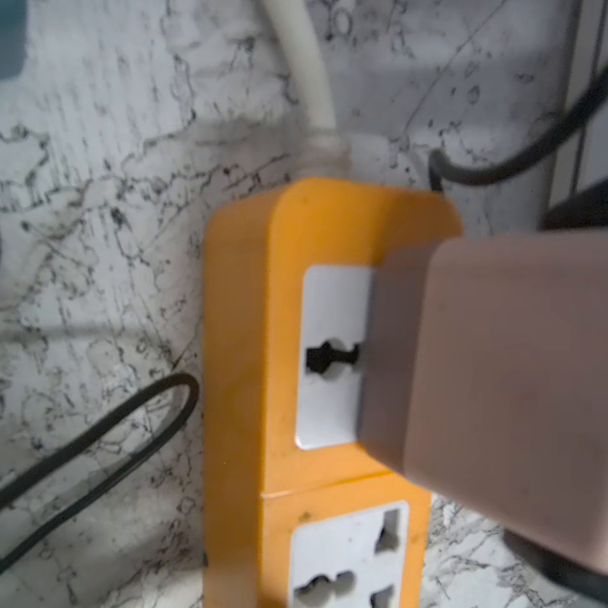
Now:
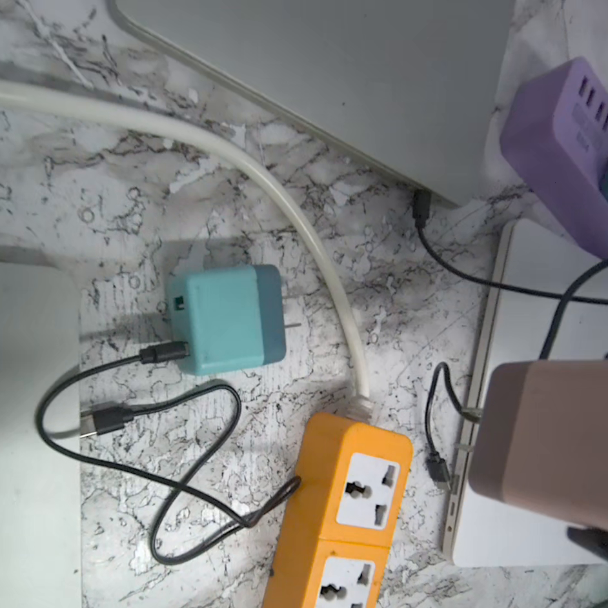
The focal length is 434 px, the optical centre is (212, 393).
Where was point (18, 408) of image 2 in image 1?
out of view
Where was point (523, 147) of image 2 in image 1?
out of view
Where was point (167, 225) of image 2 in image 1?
out of view
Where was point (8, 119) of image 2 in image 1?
out of view
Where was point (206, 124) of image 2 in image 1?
out of view
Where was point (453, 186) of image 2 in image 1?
out of view
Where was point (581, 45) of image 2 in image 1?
out of view
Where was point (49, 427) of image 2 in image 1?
out of view
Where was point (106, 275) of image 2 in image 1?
out of view
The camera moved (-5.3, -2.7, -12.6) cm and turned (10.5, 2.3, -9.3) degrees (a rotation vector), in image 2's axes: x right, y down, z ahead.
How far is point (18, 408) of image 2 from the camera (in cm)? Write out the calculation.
In image 1: out of view, so can't triangulate
Depth by eye ≈ 16.0 cm
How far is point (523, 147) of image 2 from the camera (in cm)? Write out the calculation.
In image 1: out of view, so can't triangulate
Depth by eye ≈ 26.0 cm
